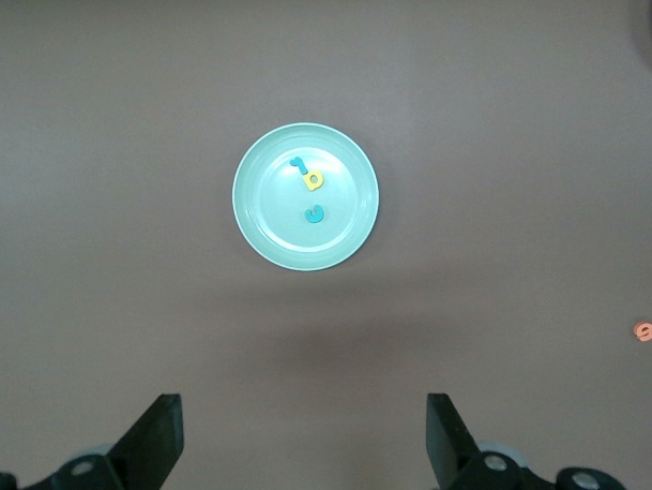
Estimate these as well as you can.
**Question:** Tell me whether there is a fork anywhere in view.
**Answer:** No, there isn't.

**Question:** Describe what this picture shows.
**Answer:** Seen from above between two dark gripper fingers, a round pale turquoise plate holding small blue and yellow letter- or number-shaped pieces sits on a plain grey-brown surface, with a small orange piece at the right edge.

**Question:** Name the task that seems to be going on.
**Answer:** Probably placing small character-shaped pieces onto a plate

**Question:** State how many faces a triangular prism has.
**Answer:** A triangular prism has five faces.

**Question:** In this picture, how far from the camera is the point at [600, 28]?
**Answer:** 21.1 in.

